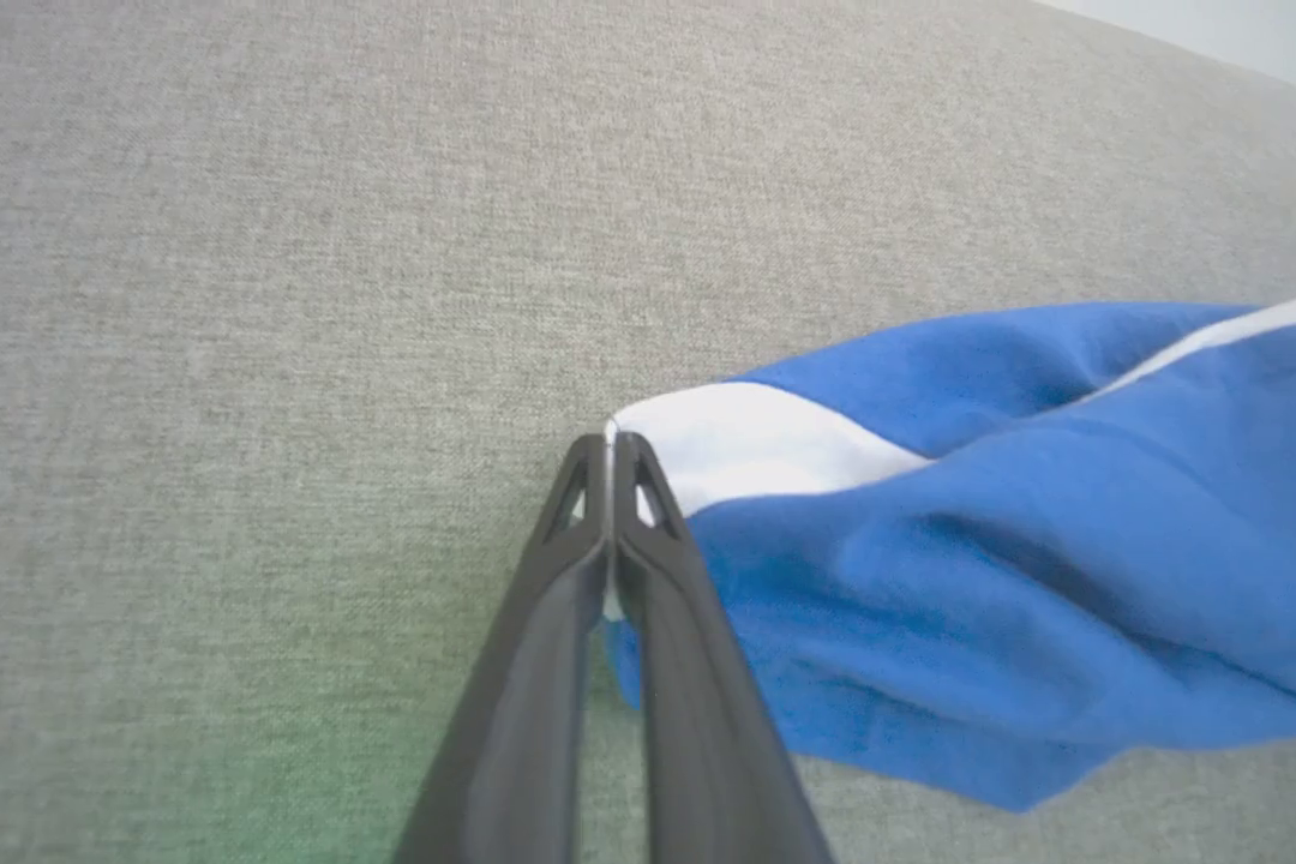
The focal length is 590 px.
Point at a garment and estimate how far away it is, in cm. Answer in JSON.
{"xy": [1037, 454], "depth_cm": 10.6}
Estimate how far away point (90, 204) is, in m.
0.121
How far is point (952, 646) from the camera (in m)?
0.102
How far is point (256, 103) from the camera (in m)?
0.140
